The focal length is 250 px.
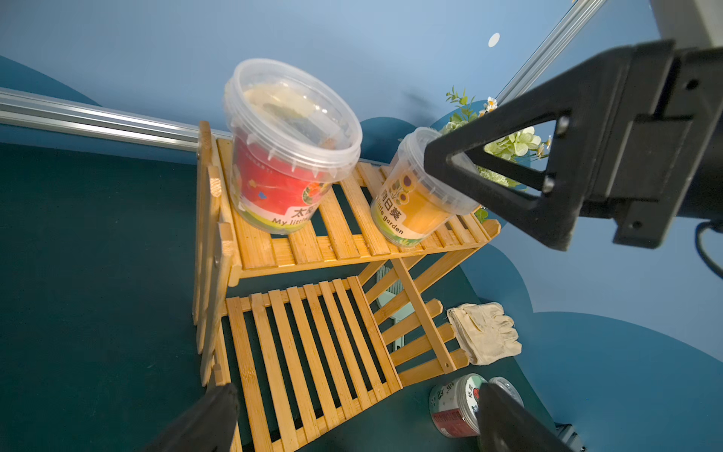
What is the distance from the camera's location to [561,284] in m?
0.602

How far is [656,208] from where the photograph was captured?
85 mm

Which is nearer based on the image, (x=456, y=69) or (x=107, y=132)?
(x=107, y=132)

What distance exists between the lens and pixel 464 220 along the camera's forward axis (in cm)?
29.1

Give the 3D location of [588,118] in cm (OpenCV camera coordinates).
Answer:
(7.9, -4.1, 8.6)

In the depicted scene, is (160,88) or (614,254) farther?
(614,254)

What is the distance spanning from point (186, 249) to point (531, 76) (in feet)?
2.693

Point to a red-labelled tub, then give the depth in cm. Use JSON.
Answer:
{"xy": [281, 156], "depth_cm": 11.0}

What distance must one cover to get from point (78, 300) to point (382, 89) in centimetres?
58.1

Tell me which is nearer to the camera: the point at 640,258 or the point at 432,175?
the point at 432,175

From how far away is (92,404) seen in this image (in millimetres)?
268

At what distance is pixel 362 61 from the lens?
1.534 ft

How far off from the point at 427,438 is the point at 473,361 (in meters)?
0.201

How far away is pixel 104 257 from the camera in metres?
0.339

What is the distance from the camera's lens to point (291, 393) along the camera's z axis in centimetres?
35.8

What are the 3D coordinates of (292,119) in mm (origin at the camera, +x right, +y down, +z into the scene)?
(-33, -59, 127)

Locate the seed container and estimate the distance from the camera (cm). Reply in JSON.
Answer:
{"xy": [414, 207], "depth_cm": 17.3}

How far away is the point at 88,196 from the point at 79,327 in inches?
7.19

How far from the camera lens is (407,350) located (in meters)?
0.415
